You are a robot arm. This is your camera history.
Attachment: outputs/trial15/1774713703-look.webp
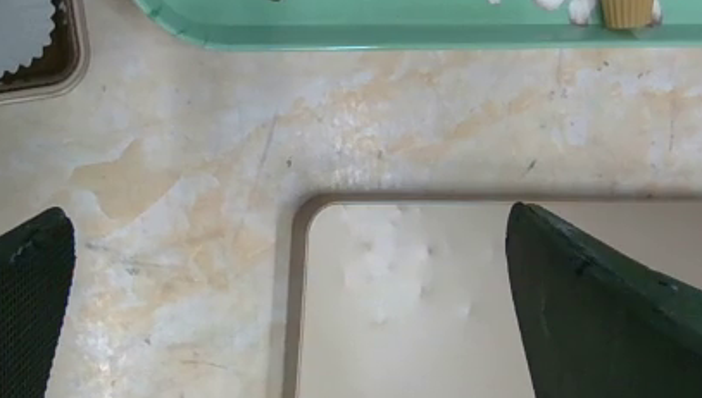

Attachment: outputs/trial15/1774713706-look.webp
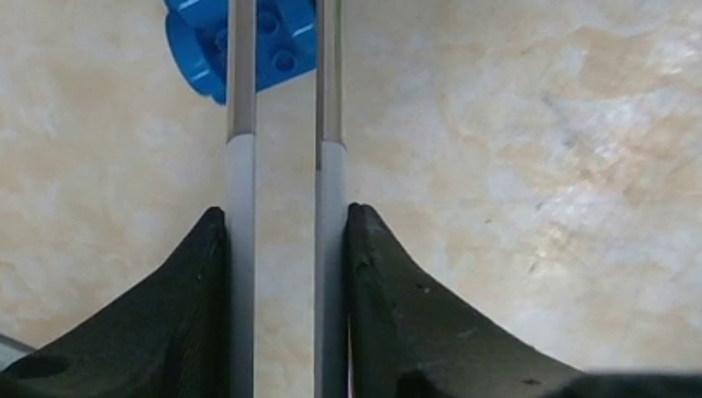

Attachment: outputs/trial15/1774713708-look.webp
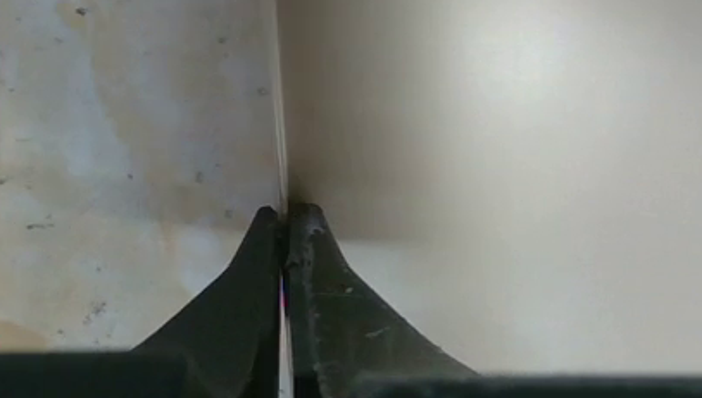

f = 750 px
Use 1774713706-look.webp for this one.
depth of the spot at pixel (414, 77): 30 cm
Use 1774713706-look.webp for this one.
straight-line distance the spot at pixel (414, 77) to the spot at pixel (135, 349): 23 cm
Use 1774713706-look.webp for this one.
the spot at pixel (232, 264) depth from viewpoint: 12 cm
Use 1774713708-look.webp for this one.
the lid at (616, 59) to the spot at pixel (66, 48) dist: 10 cm
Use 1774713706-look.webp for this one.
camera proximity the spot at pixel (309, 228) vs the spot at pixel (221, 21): The spot at pixel (221, 21)
